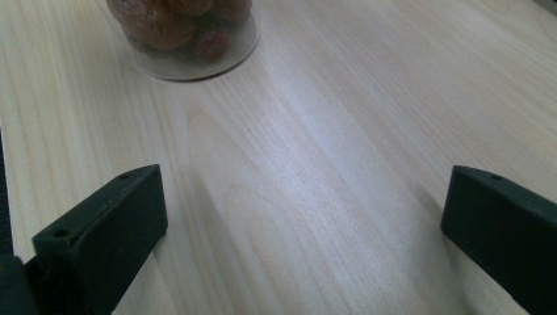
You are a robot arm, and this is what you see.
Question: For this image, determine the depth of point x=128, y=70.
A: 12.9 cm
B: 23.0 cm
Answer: A

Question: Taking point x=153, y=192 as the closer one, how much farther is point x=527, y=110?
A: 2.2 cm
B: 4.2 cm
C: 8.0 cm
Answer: B

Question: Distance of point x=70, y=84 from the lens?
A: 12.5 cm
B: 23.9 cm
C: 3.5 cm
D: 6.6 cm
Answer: A

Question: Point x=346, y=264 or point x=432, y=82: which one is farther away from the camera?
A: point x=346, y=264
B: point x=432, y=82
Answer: B

